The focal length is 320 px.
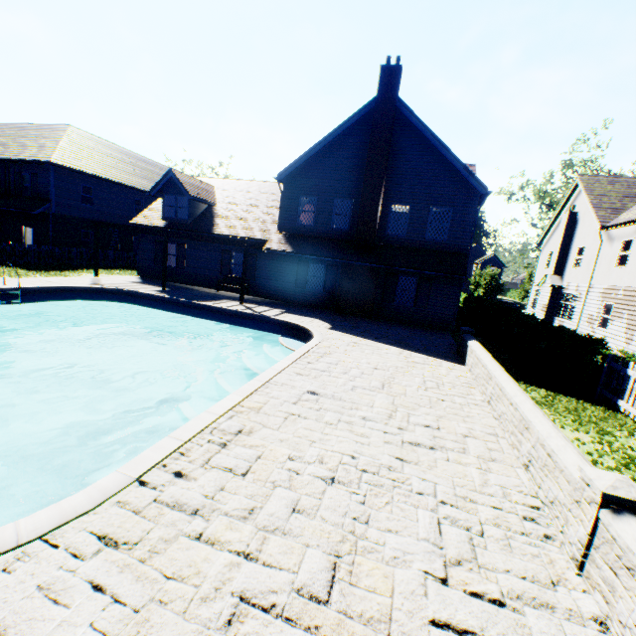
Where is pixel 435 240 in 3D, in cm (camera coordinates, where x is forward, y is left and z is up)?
(1609, -596, 390)

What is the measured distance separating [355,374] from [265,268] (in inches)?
486

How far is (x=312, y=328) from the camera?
12641 mm

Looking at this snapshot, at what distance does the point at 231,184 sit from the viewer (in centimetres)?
2367

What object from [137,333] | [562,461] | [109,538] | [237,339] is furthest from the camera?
[137,333]

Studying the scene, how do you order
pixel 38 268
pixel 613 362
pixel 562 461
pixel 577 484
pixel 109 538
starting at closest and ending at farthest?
pixel 109 538, pixel 577 484, pixel 562 461, pixel 613 362, pixel 38 268

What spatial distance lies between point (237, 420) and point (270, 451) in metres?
0.97

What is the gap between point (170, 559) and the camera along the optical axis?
2.79m

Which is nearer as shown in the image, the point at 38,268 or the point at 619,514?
the point at 619,514

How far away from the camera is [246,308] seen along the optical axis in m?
15.2

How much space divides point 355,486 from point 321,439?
1.06m

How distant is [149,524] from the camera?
3109 millimetres

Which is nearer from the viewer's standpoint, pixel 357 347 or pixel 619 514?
pixel 619 514

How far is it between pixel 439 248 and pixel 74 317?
59.5 ft

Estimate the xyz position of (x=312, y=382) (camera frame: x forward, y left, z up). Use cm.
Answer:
(725, 12, -146)

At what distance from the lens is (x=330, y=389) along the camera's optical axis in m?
6.99

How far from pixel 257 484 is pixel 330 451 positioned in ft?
4.10

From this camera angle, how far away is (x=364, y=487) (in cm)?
403

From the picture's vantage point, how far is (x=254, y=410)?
5.59 m

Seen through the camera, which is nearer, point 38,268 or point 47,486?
point 47,486

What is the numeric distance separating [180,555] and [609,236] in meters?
25.5

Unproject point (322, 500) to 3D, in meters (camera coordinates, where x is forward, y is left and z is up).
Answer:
(3.72, -0.05, -2.13)

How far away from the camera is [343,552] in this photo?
122 inches
